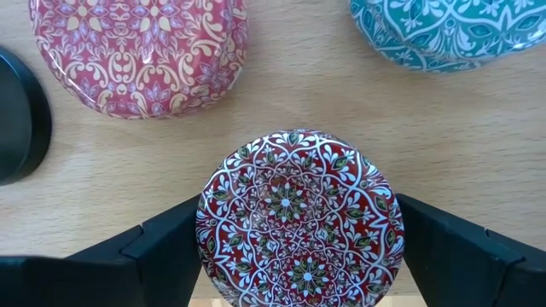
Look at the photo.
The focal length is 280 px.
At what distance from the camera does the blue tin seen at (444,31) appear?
Approximately 0.067 meters.
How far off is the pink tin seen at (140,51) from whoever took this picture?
I'd say 0.079 meters.
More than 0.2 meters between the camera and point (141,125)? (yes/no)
no
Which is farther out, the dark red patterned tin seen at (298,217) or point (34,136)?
That's point (34,136).
